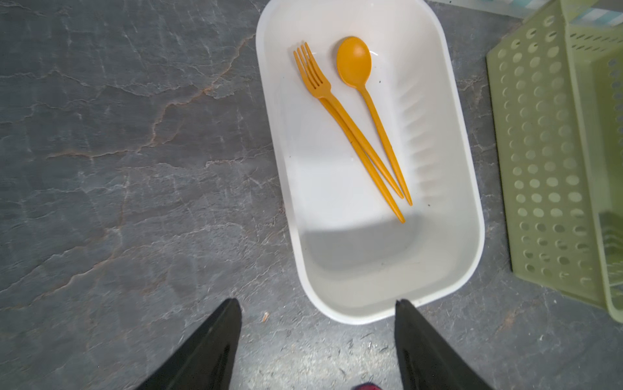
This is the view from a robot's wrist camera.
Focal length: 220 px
what's the real distance the spot at pixel (278, 16) to the spot at pixel (236, 320)
Tell me briefly.
roughly 19.1 cm
I want the one farther from the camera, the spot at pixel (412, 229) or the spot at pixel (236, 320). Tell me briefly.
That's the spot at pixel (412, 229).
Looking at this photo, what's the depth of the spot at pixel (278, 16)? Tell me briefly.
I'd estimate 16.8 cm.
Estimate how far from the lens the spot at pixel (98, 296) is. Tell me briefly.
I'd estimate 18.1 cm.
